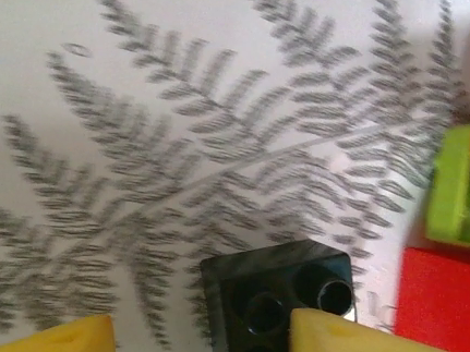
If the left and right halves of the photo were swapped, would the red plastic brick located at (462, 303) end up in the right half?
no
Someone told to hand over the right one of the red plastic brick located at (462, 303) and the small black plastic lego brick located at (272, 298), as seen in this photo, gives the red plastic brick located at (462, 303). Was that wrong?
no
